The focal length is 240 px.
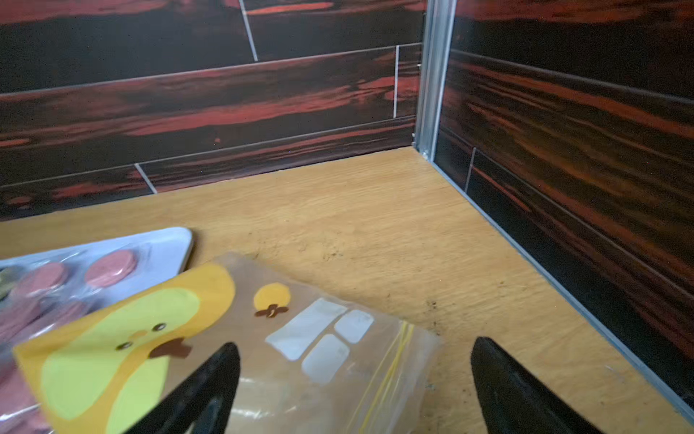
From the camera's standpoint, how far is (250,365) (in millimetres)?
136

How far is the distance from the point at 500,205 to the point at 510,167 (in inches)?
2.10

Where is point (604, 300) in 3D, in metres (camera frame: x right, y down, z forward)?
(0.252, 0.079, 0.241)

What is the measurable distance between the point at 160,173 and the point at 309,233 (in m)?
0.325

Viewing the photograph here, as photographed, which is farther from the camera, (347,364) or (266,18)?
(266,18)

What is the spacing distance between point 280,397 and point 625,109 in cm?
32.3

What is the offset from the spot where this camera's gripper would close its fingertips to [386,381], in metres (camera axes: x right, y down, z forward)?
(0.018, 0.031, 0.032)

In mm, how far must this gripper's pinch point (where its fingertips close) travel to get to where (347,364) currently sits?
47

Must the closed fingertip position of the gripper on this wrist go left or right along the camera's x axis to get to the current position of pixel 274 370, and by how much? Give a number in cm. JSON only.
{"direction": "left", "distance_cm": 4.3}

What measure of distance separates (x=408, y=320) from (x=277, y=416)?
126 mm

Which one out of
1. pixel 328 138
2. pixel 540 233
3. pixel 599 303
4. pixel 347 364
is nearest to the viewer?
pixel 347 364

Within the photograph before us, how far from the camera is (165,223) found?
13.43 inches

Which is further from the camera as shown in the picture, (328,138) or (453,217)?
(328,138)

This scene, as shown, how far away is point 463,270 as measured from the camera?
0.247 metres

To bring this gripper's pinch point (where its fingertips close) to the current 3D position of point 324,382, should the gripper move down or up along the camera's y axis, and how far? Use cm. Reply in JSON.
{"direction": "down", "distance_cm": 3.1}

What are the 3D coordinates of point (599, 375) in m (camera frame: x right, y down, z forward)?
(0.176, 0.107, 0.172)

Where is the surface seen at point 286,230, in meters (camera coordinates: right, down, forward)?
(-0.082, 0.018, 0.310)

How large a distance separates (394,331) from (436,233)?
162 millimetres

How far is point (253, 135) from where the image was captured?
1.407 ft

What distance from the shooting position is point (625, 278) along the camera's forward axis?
0.222 m

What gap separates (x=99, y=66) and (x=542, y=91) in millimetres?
564

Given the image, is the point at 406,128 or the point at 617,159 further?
the point at 406,128

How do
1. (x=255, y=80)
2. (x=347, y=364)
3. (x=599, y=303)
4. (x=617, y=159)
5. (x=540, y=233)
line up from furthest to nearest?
1. (x=255, y=80)
2. (x=540, y=233)
3. (x=599, y=303)
4. (x=617, y=159)
5. (x=347, y=364)

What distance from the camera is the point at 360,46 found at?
1.283 ft

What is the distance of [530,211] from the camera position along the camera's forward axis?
1.000 ft

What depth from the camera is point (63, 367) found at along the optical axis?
137mm

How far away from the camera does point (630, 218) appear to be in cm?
21.1
